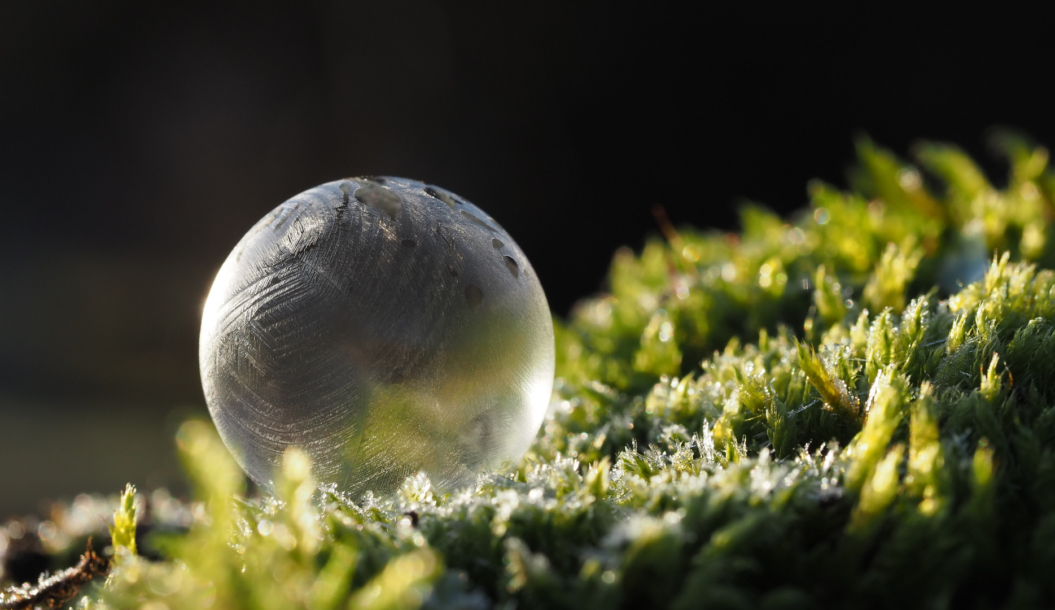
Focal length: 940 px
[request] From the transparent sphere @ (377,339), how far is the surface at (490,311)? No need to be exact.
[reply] roughly 1 cm
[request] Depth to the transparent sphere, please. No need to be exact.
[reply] roughly 9 cm
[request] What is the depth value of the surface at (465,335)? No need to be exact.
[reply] roughly 9 cm
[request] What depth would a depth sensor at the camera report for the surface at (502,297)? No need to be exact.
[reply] roughly 10 cm
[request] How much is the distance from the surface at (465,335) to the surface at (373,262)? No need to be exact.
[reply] roughly 1 cm
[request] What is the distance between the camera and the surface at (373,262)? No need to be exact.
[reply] roughly 9 cm
